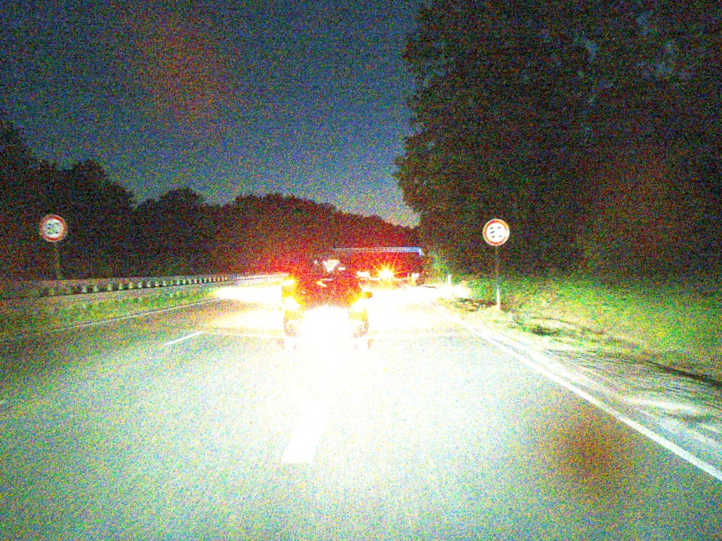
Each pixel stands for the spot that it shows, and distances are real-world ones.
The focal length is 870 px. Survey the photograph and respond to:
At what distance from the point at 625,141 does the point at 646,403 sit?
98.3 ft

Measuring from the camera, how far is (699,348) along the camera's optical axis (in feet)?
56.4

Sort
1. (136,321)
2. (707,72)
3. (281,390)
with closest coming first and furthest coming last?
1. (281,390)
2. (707,72)
3. (136,321)

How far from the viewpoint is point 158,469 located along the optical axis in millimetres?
6772

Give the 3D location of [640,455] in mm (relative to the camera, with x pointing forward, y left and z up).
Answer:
(7398, -2384, -1511)

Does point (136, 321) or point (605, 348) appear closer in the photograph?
point (605, 348)

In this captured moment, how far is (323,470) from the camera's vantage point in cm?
681

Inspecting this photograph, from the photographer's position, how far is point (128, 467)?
686 centimetres

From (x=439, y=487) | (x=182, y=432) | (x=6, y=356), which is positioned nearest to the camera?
(x=439, y=487)

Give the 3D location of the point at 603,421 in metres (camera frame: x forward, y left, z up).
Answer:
(9.16, -2.57, -1.52)

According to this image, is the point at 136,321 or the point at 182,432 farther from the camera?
the point at 136,321

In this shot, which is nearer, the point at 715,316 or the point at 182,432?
the point at 182,432

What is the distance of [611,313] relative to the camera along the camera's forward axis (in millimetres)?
22280

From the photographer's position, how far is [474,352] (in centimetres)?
1685

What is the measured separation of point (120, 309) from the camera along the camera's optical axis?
2922 cm

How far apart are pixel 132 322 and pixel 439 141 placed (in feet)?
62.1

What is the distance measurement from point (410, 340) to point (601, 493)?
13.8 meters

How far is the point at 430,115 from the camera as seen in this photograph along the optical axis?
154 ft

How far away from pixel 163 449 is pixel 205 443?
0.40m

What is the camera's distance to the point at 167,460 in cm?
719

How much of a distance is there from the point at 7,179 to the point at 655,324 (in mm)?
68696

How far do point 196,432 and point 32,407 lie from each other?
239cm

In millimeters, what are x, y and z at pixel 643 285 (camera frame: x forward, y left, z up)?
(21314, -6949, -345)
